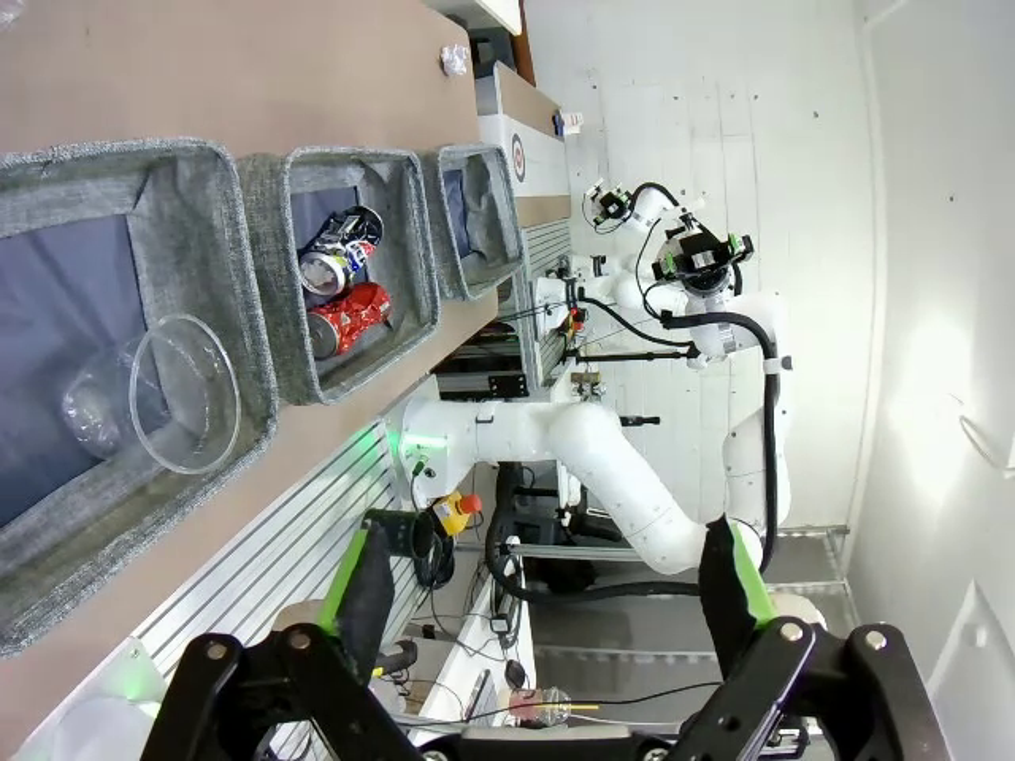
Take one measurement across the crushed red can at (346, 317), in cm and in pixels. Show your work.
Physical size ≈ 4.4 cm
Edge pixels: (337, 300), (358, 338)
Size in pixels = √((358 − 337)² + (338 − 300)²) = 43 px
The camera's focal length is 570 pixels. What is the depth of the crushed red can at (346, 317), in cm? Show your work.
Distance from the camera = focal length × physical size / size in pixels = 570 × 4.4 / 43 = 58.3 cm
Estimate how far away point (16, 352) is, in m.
0.254
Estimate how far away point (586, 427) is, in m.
0.936
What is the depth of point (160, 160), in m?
0.319
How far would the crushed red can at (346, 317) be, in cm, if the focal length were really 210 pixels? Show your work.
Distance from the camera = focal length × physical size / size in pixels = 210 × 4.4 / 43 = 21.5 cm
